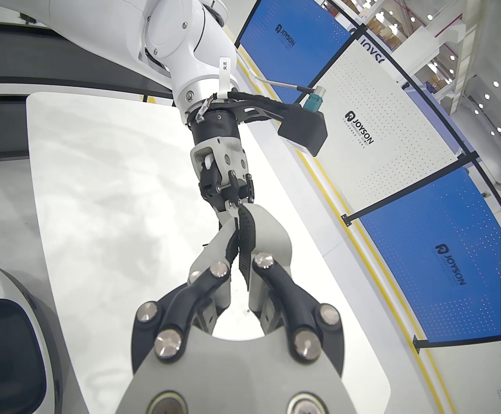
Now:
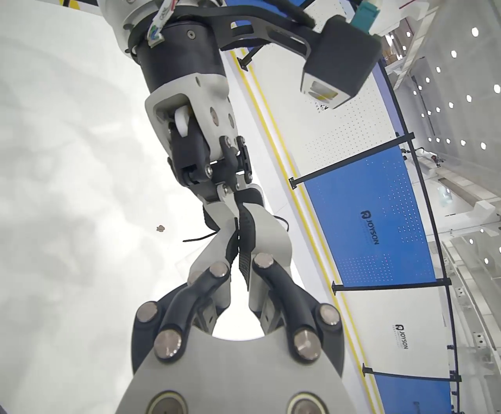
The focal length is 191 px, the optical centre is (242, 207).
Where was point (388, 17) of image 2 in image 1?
[424, 46]
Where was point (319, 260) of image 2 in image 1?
[392, 311]
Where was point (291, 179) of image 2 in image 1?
[344, 216]
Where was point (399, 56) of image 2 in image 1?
[448, 80]
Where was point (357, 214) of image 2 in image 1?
[431, 249]
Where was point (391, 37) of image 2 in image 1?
[434, 64]
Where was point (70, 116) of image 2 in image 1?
[156, 170]
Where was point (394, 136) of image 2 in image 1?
[455, 159]
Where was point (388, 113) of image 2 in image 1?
[442, 136]
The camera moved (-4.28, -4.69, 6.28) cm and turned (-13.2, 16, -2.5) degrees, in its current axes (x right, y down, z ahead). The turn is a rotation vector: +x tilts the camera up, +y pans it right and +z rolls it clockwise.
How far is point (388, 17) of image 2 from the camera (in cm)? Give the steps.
In image 1: (424, 46)
Lens distortion: too large to triangulate
Depth ≈ 279.3 cm
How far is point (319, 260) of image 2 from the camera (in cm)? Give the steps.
In image 1: (392, 311)
Lens distortion: too large to triangulate
Depth ≈ 223.8 cm
